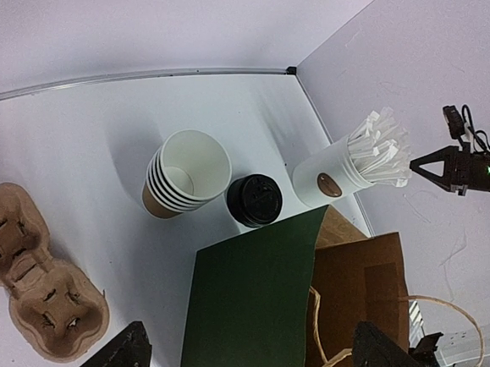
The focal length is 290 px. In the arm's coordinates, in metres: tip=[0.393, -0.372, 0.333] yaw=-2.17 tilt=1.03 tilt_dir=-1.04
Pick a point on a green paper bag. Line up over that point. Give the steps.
Green paper bag: at (249, 348)
Going straight down, the gripper lands at: (116, 314)
Offset right in the image ≈ 0.085 m
Offset up in the image ≈ -0.020 m
Image right, in the arm's axes = (cos(yaw), sin(yaw)) = (cos(-2.17), sin(-2.17)) = (-0.564, -0.826)
Image up, in the arm's axes = (-sin(yaw), cos(yaw)) = (0.826, -0.564)
Move = offset right × image right + offset up × image up = 0.085 × (-0.564, -0.826) + (-0.020) × (0.826, -0.564) = (-0.064, -0.059) m
Target = tip + move = (0.393, -0.372) + (-0.064, -0.059) = (0.329, -0.431) m
Length of the move = √((-0.064)² + (-0.059)²) = 0.087 m
Lined up before moving (within 0.02 m)? 0.087 ≥ 0.02, so no
